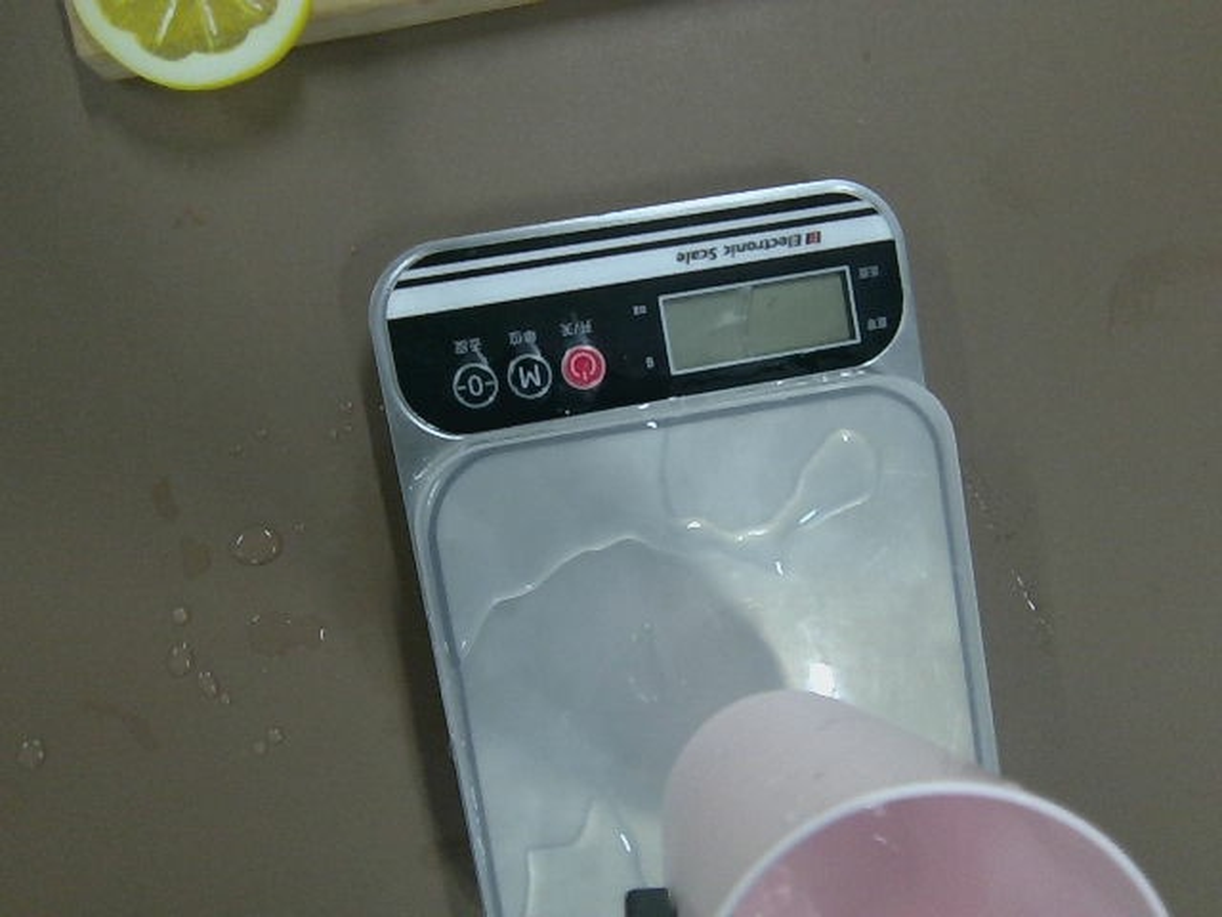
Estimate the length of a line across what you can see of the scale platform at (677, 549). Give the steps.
Real size ≈ 14.3 cm
Edge pixels: (425, 599), (961, 494)
Size in the image = √((961 − 425)² + (599 − 494)²) = 546 px
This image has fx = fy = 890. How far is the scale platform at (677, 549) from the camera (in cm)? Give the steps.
Distance = focal length × real size ÷ size in the image = 890 × 14.3 ÷ 546 = 23.3 cm
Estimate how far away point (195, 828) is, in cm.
25.2
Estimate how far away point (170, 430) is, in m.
0.24
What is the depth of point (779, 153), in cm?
26.2
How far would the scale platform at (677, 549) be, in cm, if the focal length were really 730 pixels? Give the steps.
Distance = focal length × real size ÷ size in the image = 730 × 14.3 ÷ 546 = 19.1 cm
